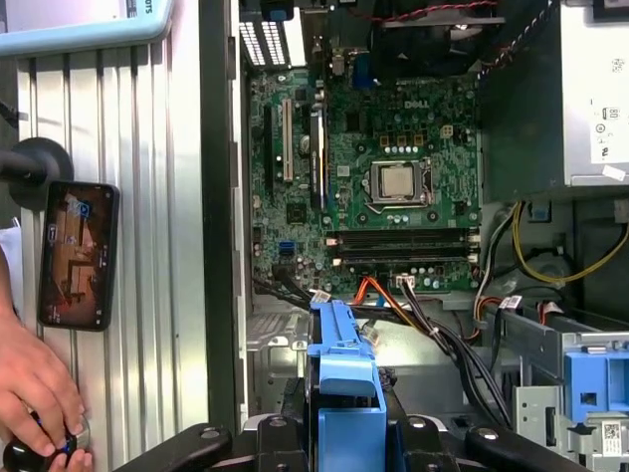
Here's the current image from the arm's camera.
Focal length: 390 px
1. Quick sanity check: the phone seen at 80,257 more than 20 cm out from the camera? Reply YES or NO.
YES
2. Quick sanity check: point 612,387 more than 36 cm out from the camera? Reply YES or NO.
NO
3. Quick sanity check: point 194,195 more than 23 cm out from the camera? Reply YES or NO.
YES
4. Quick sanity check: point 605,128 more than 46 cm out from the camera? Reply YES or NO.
NO
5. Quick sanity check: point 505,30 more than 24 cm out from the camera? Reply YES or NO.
YES
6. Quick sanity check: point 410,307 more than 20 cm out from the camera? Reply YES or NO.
YES
